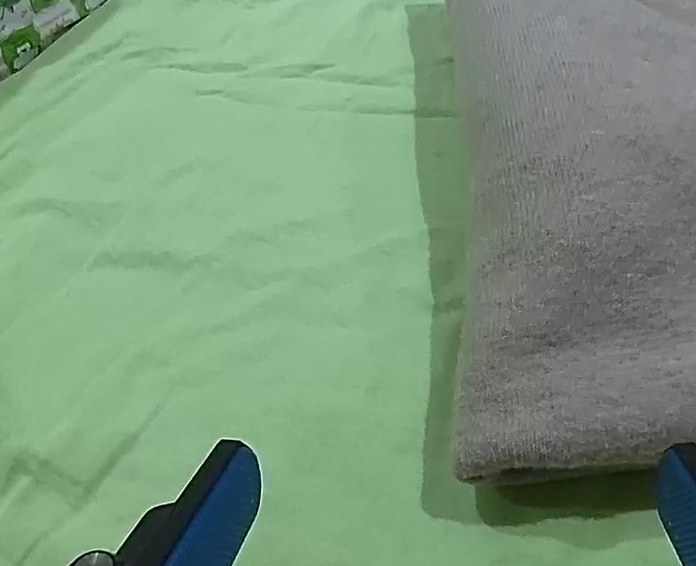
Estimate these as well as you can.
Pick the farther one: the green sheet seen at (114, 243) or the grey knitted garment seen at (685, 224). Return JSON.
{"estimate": "green sheet"}
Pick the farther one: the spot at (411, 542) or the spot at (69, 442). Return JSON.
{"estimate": "spot at (69, 442)"}
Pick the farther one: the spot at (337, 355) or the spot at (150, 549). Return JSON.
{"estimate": "spot at (337, 355)"}
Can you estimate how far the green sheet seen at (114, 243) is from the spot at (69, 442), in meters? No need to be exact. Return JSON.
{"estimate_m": 0.10}
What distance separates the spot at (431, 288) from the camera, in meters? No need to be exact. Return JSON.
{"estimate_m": 0.23}
